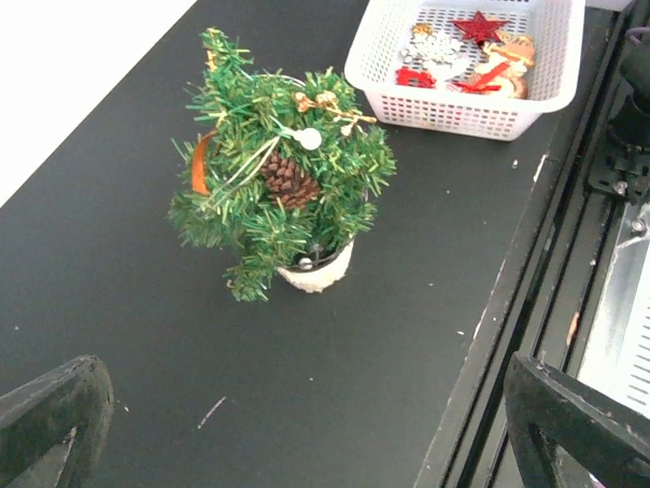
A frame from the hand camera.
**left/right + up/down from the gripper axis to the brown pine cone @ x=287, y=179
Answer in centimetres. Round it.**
Left 2 centimetres and down 3 centimetres

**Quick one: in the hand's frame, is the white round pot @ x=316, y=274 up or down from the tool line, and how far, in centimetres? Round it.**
Down 16 centimetres

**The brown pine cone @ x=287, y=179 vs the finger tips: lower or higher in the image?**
Higher

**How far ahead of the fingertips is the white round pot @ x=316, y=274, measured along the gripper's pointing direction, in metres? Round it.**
0.31 metres

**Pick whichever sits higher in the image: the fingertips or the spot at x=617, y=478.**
The fingertips

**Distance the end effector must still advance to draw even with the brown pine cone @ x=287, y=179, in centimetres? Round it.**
23 centimetres

